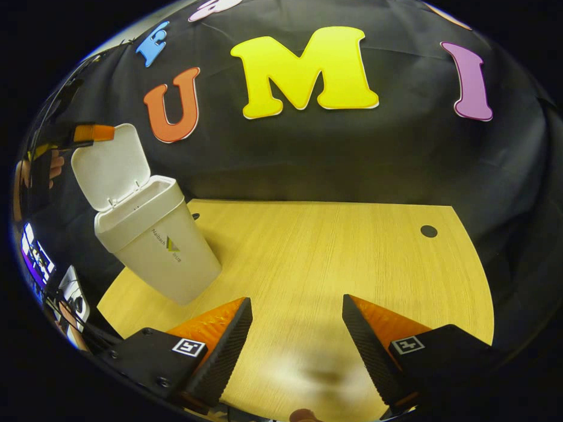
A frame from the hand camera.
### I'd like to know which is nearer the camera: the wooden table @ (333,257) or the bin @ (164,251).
bin

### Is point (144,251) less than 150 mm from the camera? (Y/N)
N

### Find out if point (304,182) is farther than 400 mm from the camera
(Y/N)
Y

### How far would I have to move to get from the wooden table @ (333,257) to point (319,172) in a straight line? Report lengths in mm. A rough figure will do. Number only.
281

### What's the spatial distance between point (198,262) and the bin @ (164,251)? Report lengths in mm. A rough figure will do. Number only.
95

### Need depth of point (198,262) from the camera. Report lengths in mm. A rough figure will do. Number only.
407

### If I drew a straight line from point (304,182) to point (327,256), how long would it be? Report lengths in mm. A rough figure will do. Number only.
272

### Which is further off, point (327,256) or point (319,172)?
point (319,172)

